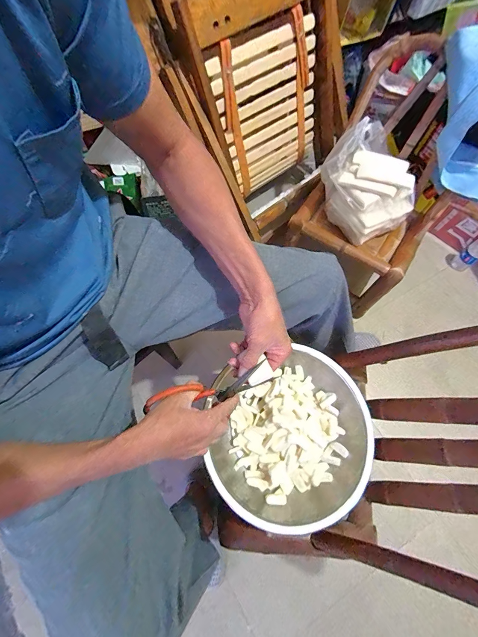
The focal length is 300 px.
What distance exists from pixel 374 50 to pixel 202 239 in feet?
3.889

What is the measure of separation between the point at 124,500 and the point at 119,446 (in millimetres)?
109

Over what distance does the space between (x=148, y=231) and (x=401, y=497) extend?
64.5 centimetres

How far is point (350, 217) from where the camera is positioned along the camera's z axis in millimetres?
841

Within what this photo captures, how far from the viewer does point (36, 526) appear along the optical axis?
358mm

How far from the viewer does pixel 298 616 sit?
0.788 meters

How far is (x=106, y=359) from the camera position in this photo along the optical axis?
435 mm

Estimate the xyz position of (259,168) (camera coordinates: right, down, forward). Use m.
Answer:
(0.076, -0.552, 1.118)

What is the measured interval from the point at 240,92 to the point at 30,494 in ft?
3.376

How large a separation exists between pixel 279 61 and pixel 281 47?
3.2cm

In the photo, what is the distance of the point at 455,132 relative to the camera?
29.25 inches

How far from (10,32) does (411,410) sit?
0.713 metres

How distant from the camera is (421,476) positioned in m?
0.533

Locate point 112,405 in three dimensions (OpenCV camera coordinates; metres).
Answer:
(-0.186, 0.128, 0.448)

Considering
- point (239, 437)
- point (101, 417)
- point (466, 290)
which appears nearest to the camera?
point (101, 417)

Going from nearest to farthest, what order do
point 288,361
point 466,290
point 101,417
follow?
point 101,417
point 288,361
point 466,290

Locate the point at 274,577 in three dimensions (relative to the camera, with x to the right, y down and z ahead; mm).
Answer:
(97, 715, 839)

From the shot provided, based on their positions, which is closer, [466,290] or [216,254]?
[216,254]

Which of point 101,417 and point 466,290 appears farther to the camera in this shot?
point 466,290

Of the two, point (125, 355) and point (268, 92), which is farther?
point (268, 92)

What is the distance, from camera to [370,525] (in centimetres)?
60.5

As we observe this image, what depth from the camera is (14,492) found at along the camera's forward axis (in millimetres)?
330

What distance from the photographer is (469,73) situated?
26.27 inches
